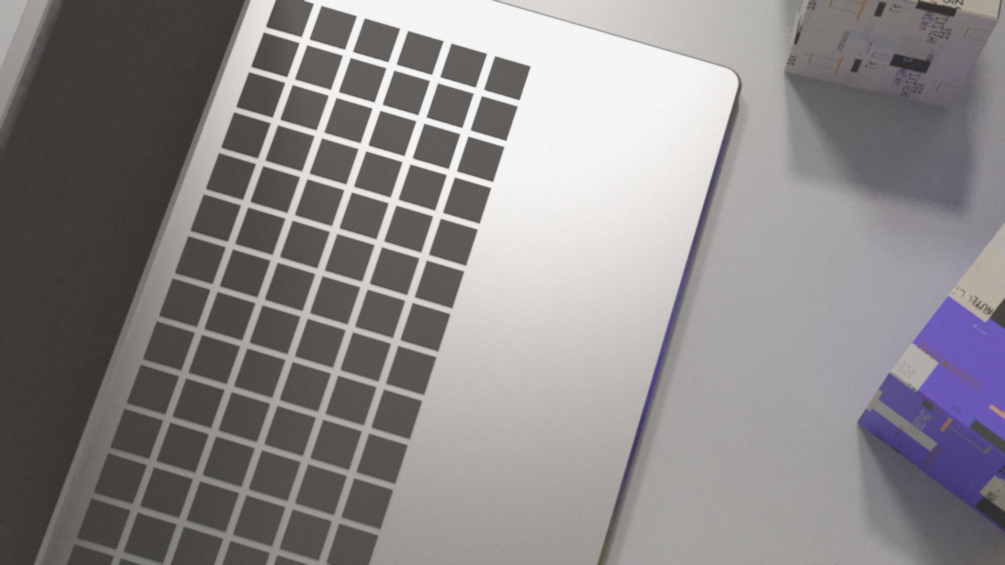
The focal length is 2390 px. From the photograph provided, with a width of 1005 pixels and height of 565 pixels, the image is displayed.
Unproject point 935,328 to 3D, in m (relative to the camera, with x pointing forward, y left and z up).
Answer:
(0.901, -0.164, -0.017)

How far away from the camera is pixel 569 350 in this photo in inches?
37.64

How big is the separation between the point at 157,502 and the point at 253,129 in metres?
0.161

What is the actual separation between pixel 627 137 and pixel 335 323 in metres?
0.144

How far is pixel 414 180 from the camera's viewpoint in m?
0.976

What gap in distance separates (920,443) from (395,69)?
264mm

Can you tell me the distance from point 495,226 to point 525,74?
0.068 m

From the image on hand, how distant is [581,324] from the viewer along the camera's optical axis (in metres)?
0.960

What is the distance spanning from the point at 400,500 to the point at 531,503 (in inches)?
2.01

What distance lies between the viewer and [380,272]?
963 mm

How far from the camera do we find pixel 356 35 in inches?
39.28

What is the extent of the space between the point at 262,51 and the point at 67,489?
0.200 meters

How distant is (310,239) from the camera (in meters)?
0.967

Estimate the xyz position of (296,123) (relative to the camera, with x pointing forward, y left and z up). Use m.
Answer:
(0.983, 0.085, 0.065)

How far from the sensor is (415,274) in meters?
0.964

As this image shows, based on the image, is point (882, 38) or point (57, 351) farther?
point (882, 38)

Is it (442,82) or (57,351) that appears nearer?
(57,351)

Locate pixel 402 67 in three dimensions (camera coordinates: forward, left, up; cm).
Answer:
(99.4, 4.2, 8.9)

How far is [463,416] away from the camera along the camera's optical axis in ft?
3.103

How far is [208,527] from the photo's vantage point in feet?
3.044

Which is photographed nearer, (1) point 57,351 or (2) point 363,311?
(1) point 57,351
